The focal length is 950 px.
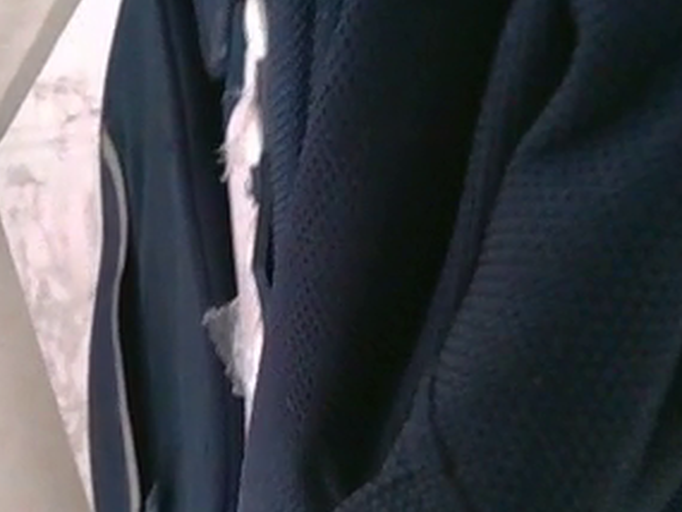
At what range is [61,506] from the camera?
2.604 ft

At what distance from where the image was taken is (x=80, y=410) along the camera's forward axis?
0.72m

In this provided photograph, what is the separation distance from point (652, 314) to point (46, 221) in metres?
0.65

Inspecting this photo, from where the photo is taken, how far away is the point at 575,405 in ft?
0.23

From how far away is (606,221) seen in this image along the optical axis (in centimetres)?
7.2

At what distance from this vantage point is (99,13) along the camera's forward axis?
20.58 inches

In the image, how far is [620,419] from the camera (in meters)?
0.07

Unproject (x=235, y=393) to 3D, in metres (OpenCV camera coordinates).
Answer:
(-0.041, 0.054, 0.365)

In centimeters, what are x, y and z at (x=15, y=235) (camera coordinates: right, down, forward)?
(-26.4, -1.6, 75.0)

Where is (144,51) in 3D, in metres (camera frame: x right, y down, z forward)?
(-0.087, -0.090, 0.414)

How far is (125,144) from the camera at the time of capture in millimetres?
439

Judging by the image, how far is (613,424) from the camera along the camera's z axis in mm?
71

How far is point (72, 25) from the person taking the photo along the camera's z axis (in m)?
0.56
